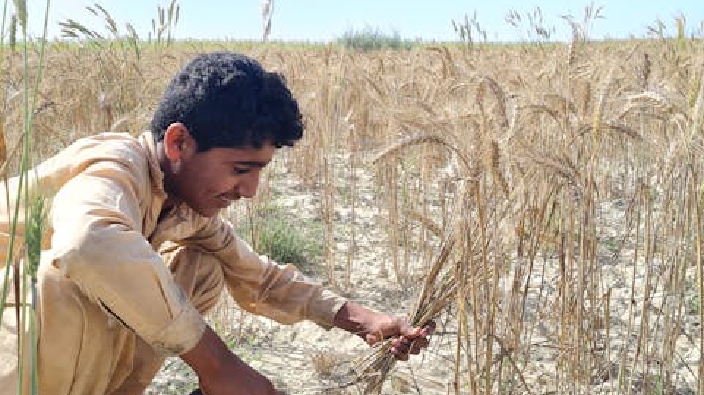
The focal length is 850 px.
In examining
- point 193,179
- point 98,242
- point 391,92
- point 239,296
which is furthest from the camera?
point 391,92

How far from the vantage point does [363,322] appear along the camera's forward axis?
7.36 ft

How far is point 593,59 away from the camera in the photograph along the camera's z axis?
402 centimetres

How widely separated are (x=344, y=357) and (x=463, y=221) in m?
1.27

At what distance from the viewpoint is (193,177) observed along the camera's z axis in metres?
1.97

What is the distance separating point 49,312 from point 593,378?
5.44ft

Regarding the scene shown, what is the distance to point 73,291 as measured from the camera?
174cm

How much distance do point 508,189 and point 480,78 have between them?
0.73m

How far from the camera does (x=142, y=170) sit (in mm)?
1901

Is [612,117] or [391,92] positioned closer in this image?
[612,117]

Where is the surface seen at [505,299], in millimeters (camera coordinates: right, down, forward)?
(397, 263, 2202)

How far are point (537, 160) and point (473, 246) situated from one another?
0.22 meters

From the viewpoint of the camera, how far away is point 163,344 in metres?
1.72

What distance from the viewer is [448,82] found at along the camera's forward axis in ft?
13.4

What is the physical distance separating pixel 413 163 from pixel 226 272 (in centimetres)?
209

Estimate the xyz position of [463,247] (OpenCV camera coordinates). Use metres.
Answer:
(0.24, 0.11, 1.81)

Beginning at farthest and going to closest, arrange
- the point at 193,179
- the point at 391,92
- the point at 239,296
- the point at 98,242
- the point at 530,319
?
the point at 391,92 → the point at 530,319 → the point at 239,296 → the point at 193,179 → the point at 98,242

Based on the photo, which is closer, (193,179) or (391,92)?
(193,179)

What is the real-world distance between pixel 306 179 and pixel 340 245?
3.63 ft

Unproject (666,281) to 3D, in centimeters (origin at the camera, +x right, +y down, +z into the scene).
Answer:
(83, 22, 226)

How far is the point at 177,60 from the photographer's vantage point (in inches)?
199

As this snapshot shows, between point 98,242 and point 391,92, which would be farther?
point 391,92

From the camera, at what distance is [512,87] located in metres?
4.01
